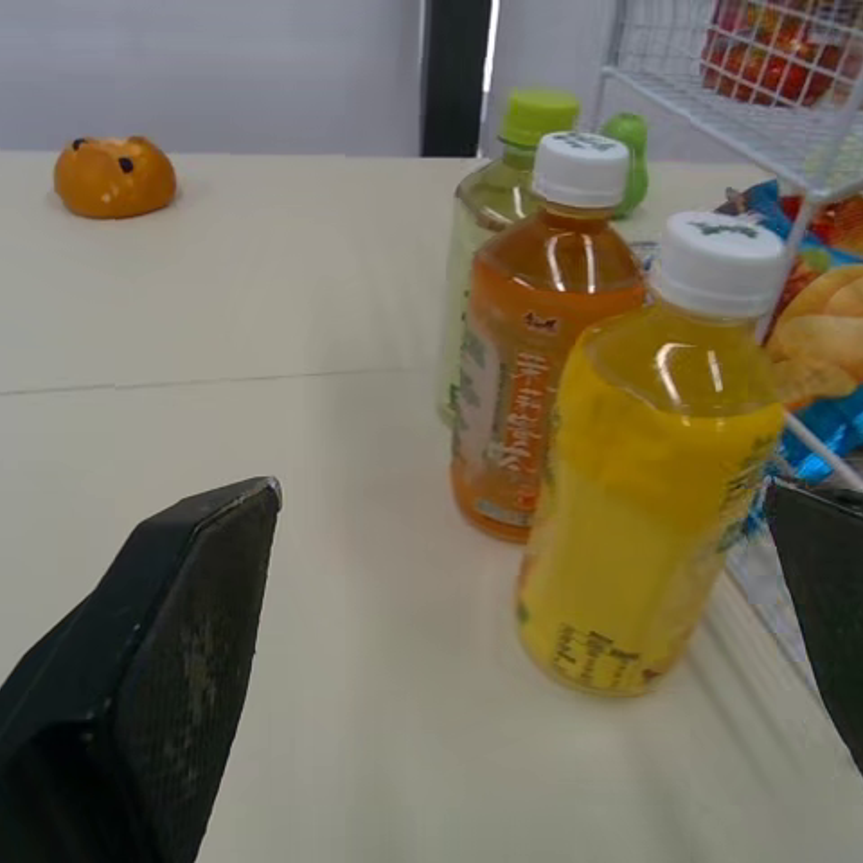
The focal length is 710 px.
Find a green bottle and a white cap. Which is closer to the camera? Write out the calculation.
Green bottle: at (493, 196), depth ≈ 28.4 cm
White cap: at (581, 169), depth ≈ 21.5 cm
Compare the depths: 21.5 < 28.4
Closer: white cap
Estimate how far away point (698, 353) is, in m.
0.17
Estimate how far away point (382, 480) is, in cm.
32.1
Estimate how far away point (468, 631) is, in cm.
25.7
